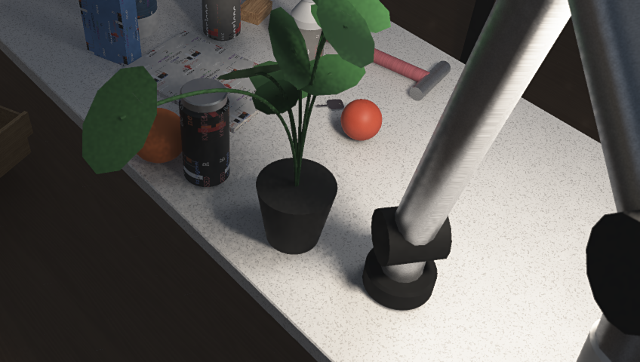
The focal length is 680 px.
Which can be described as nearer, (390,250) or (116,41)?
(390,250)

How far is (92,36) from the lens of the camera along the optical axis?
3.878 feet

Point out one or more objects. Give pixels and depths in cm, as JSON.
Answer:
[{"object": "ball", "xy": [361, 119], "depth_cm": 105.4}, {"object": "jar", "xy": [204, 133], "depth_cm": 91.7}, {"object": "block", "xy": [255, 10], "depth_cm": 132.0}, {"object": "key", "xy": [333, 105], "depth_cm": 115.9}]

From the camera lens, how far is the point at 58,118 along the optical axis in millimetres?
2369

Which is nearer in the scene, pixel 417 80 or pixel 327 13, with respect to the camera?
pixel 327 13

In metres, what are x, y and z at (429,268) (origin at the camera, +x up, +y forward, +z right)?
(-0.112, 0.874, 0.141)

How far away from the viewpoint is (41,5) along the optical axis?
1.313 metres

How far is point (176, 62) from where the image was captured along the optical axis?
1.200 m

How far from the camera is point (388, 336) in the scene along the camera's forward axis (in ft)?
2.737

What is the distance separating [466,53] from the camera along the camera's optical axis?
8.045 ft

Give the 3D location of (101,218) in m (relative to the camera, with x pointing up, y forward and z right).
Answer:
(-0.113, 2.051, -0.661)

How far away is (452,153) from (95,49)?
2.600ft

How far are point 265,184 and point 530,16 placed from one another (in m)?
0.459

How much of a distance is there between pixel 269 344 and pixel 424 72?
904mm

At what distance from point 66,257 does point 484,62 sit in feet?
5.447

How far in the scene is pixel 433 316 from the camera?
862 millimetres

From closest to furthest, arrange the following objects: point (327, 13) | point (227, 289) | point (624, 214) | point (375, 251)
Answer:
1. point (624, 214)
2. point (327, 13)
3. point (375, 251)
4. point (227, 289)

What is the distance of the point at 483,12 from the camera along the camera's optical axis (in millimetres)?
2320
